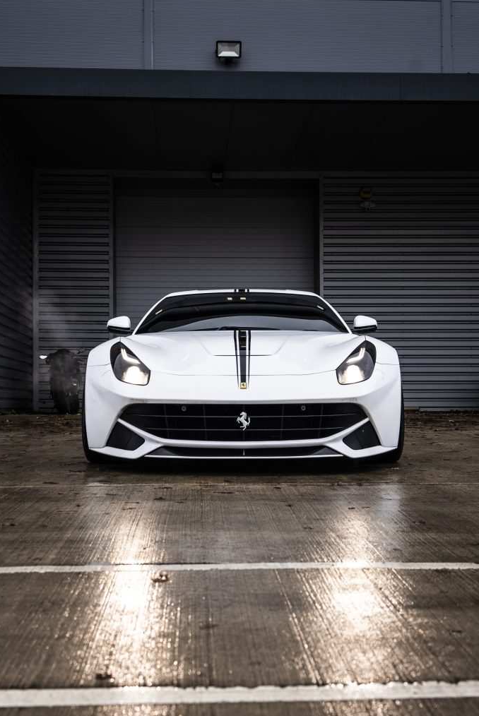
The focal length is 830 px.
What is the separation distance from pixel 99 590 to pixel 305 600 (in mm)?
562

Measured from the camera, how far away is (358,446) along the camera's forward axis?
14.0ft

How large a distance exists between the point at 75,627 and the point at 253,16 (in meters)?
10.8

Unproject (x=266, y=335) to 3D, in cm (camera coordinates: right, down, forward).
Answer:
(16, -13, 477)

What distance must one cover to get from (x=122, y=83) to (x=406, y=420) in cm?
503

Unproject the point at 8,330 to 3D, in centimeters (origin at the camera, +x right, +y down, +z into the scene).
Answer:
(-306, -36, 1097)

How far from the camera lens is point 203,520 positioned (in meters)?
3.17

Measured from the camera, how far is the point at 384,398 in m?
4.33

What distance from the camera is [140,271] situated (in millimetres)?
12859

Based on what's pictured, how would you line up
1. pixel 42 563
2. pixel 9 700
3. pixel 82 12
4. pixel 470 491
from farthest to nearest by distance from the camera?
pixel 82 12
pixel 470 491
pixel 42 563
pixel 9 700

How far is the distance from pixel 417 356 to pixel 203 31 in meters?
5.67

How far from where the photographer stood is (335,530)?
299 cm

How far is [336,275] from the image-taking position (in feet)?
41.3

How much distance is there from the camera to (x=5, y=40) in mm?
11126

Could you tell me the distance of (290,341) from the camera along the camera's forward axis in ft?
15.2

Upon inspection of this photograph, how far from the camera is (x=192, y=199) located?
12.9m

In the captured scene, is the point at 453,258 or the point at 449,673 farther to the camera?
the point at 453,258

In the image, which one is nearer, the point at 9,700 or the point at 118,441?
the point at 9,700

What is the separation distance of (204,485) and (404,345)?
30.0 feet

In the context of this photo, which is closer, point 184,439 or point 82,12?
point 184,439

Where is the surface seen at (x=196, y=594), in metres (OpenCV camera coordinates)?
(-0.11, 0.64, 2.22)

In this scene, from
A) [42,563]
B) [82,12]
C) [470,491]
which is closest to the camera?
[42,563]

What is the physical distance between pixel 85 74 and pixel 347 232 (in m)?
4.94
